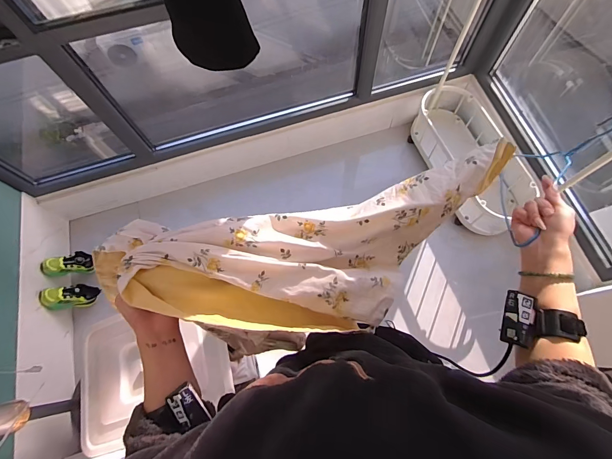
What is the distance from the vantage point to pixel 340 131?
181.5 centimetres

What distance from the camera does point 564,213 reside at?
18.48 inches

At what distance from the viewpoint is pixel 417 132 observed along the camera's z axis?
1734 millimetres

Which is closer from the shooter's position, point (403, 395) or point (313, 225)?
point (403, 395)

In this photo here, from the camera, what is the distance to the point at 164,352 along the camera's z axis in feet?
1.46

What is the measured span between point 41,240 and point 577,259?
238.6 centimetres

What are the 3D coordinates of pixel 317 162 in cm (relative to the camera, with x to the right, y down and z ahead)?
(7.2, -41.5, 197.8)

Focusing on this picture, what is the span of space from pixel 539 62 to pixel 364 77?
3.042ft

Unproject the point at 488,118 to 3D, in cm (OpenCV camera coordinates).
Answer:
(91.3, -55.9, 160.7)

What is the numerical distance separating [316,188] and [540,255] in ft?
5.52

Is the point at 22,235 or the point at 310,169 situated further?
the point at 310,169

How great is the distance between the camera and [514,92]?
152.7 centimetres

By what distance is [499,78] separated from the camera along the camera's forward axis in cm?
156.1

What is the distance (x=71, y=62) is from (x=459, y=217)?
5.541 ft

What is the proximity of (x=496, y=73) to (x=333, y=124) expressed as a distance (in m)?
0.83

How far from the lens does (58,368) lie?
138.4 cm

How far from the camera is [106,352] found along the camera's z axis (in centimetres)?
117.5

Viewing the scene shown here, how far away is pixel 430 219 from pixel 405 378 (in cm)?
26.4

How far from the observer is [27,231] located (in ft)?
4.64

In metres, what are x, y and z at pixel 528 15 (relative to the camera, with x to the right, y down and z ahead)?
(0.925, -0.890, 1.331)

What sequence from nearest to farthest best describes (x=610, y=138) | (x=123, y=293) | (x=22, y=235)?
1. (x=123, y=293)
2. (x=22, y=235)
3. (x=610, y=138)

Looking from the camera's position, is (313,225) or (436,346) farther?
(436,346)

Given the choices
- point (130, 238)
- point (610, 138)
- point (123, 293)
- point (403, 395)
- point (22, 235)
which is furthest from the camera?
point (610, 138)
